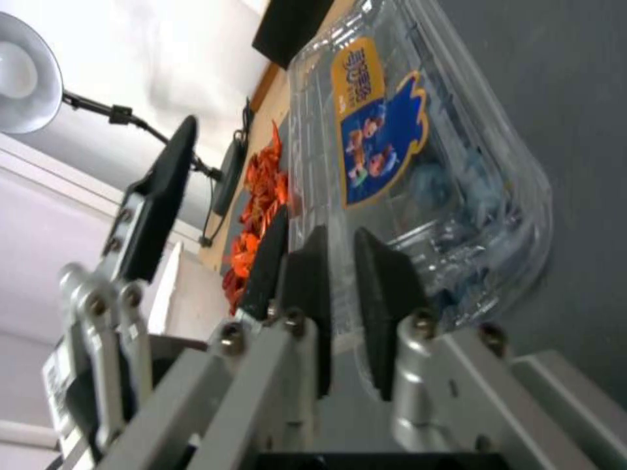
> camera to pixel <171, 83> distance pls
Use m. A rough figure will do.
Approximately 0.77 m.
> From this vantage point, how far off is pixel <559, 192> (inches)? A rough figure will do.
The camera is 5 in from pixel <559, 192>.
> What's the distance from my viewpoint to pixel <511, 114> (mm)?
I'd say 157 mm.
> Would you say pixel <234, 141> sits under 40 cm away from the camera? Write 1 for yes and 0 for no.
0
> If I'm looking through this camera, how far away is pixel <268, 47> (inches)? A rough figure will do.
It's 21 in away.
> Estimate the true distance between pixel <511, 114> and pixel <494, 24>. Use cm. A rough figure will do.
I get 6 cm.
